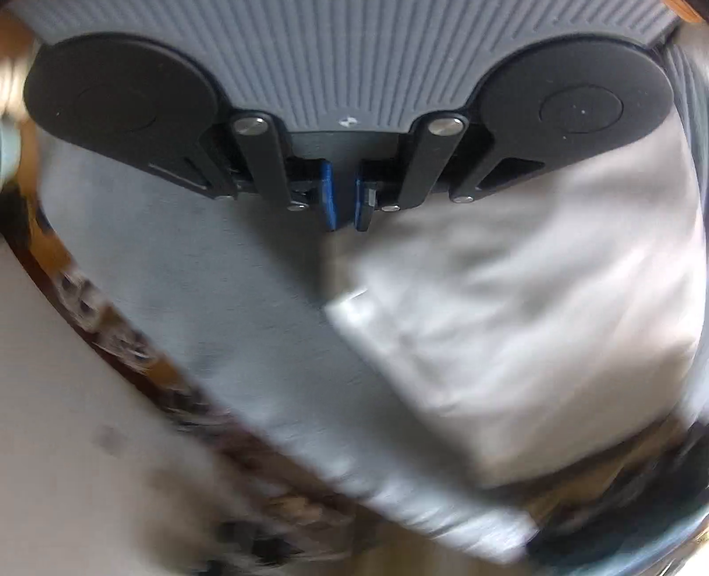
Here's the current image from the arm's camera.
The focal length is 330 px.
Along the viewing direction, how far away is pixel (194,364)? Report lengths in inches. 12.3 inches
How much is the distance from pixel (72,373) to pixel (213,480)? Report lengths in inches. 28.0 inches
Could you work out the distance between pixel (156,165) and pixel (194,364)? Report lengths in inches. 11.4 inches
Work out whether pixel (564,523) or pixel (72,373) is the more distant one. pixel (72,373)
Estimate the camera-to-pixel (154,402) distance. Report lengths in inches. 44.9 inches
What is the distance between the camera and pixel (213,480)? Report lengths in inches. 44.7 inches
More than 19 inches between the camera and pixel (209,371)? nope
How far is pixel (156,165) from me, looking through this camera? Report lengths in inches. 2.5 inches
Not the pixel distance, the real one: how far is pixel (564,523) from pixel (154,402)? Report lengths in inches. 54.0 inches
